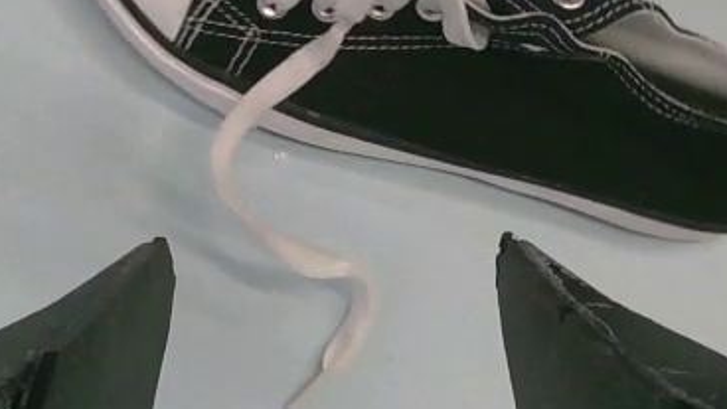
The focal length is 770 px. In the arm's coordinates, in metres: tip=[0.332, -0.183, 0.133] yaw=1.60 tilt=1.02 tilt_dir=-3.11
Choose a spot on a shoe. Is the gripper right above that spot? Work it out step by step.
Shoe: at (321, 4)
Where the gripper would land: (342, 274)
Offset right in the image ≈ -0.006 m
Offset up in the image ≈ 0.080 m
Image right, in the arm's axes = (cos(yaw), sin(yaw)) = (cos(1.60), sin(1.60)) = (-0.029, 1.000)
Image up, in the arm's axes = (-sin(yaw), cos(yaw)) = (-1.000, -0.029)
Move = offset right · image right + offset up · image up = -0.006 · (-0.029, 1.000) + 0.080 · (-1.000, -0.029) = (-0.080, -0.008) m
New position = tip + move = (0.332, -0.183) + (-0.080, -0.008) = (0.252, -0.191) m
Length of the move = √((-0.080)² + (-0.008)²) = 0.080 m
Lined up (within 0.02 m)? 0.080 ≥ 0.02, so no
